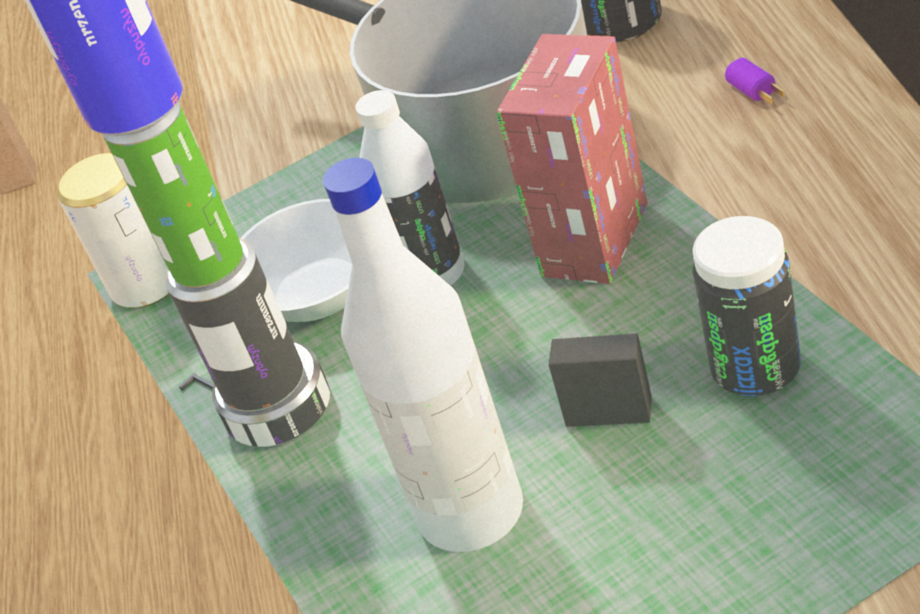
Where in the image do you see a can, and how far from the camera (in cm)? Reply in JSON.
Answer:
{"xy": [241, 336], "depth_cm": 108.5}

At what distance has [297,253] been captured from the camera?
1.300 m

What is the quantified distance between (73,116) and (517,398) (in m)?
2.098

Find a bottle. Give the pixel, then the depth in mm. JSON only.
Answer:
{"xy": [410, 185], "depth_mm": 1170}

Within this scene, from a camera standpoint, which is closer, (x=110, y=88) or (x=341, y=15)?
(x=110, y=88)

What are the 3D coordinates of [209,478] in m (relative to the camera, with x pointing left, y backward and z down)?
(0.361, -2.225, 0.247)

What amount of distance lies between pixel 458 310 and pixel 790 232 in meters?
0.370

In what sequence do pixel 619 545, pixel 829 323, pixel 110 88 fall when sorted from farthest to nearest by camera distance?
pixel 829 323 → pixel 619 545 → pixel 110 88

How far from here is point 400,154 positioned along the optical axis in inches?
45.58

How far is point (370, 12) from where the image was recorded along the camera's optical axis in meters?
1.351

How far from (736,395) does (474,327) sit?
220 mm

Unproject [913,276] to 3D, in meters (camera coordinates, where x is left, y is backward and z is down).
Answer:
(-0.332, -1.133, -0.022)

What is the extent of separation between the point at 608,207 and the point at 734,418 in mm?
200

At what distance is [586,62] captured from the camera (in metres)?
1.132

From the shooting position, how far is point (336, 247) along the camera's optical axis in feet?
4.251

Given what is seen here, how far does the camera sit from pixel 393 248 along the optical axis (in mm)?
897

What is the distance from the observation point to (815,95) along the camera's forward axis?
1.311 metres

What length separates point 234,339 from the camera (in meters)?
1.085

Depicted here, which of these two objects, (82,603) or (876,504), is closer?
(876,504)
